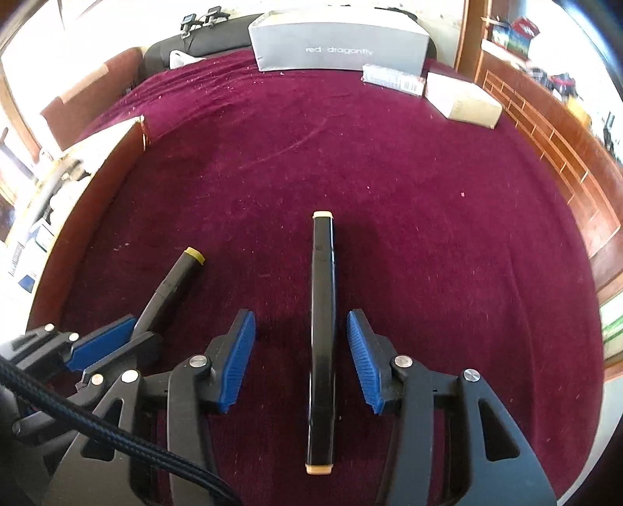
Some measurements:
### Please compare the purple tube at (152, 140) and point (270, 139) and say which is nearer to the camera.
Not found

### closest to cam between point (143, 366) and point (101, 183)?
point (143, 366)

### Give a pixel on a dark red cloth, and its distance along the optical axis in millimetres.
(389, 164), 197 mm

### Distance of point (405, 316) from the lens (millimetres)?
132

